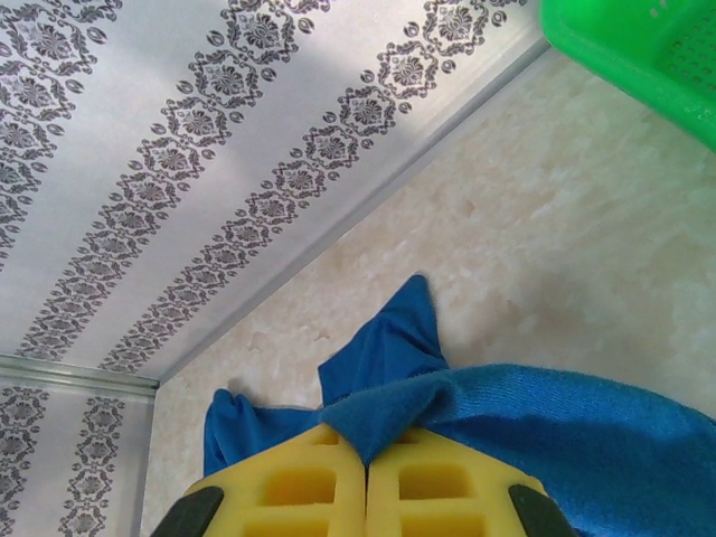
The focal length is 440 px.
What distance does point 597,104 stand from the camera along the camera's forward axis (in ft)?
1.14

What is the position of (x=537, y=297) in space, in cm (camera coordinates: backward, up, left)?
(-33.7, -1.8, -13.8)

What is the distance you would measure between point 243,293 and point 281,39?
41.4cm

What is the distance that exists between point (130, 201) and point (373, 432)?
542 millimetres

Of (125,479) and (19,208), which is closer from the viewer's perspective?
(19,208)

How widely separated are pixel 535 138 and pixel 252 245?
393mm

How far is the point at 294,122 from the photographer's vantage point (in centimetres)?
46.9

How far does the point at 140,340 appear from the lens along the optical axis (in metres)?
0.79

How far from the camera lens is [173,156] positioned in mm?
483

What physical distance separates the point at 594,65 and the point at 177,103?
0.37 m

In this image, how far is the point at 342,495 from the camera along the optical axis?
0.06 m

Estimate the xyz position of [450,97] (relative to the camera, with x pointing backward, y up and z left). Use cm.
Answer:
(-46.5, 18.6, -9.7)

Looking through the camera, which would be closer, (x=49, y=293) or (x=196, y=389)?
(x=49, y=293)

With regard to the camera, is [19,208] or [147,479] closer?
[19,208]

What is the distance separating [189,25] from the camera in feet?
1.23

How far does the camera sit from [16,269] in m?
0.59

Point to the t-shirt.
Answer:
(559, 413)

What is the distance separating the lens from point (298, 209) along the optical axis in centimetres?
57.3
